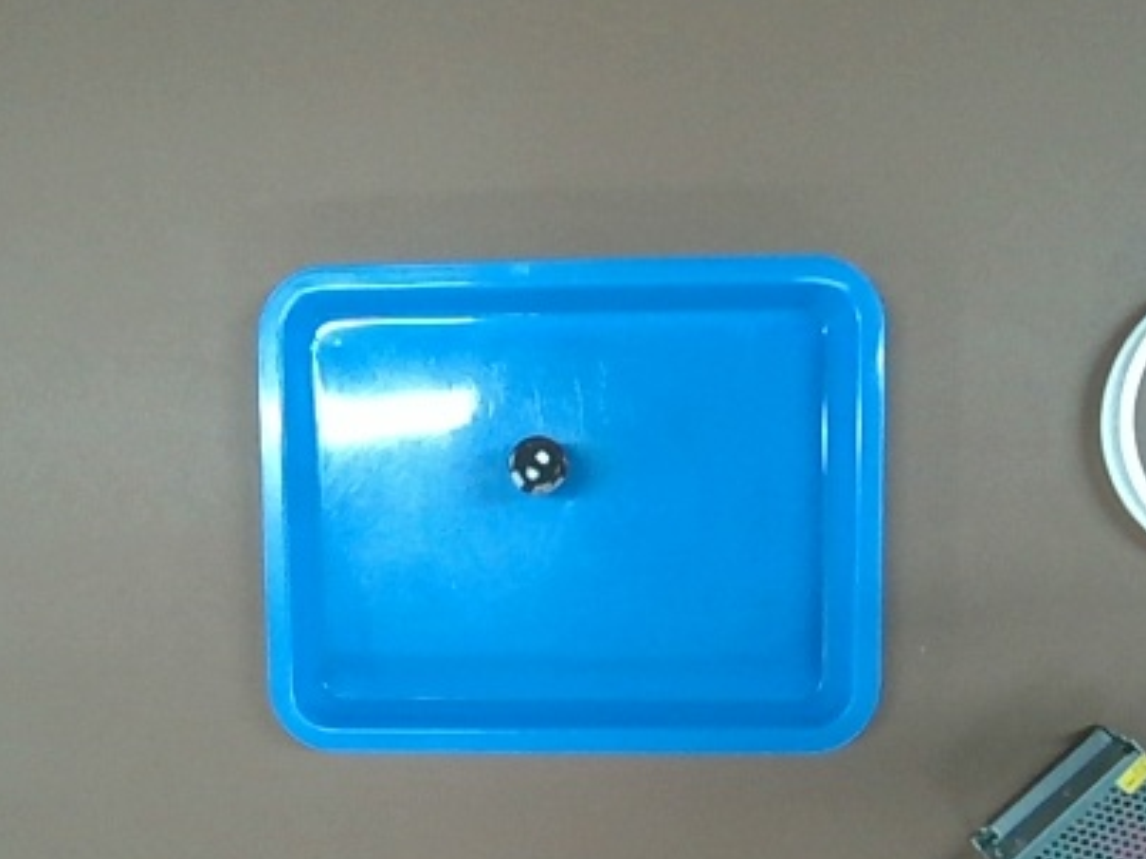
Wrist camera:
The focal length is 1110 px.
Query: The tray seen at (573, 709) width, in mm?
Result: approx. 333 millimetres
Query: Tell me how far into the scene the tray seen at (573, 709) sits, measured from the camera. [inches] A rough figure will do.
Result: approx. 25 inches
